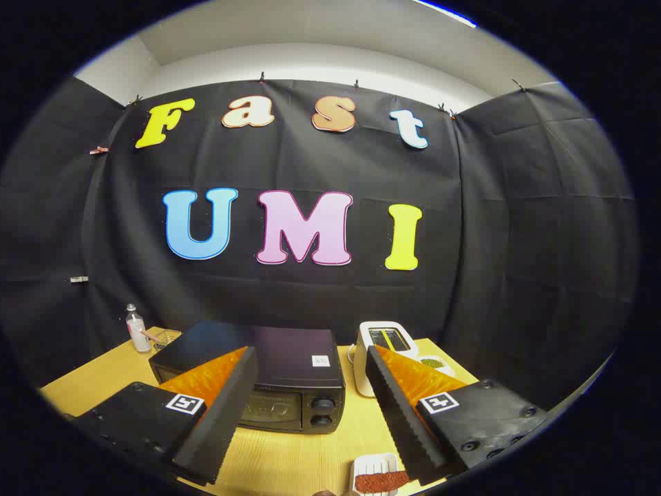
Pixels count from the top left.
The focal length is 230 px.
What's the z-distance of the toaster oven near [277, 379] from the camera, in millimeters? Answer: 258 mm.
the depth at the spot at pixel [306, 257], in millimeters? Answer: 814 mm.
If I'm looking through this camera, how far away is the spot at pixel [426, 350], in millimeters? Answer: 635 mm.
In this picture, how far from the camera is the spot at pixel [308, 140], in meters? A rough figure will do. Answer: 0.83 m.
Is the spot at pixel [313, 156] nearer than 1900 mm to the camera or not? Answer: Yes.
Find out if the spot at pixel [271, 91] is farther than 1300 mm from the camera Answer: No.
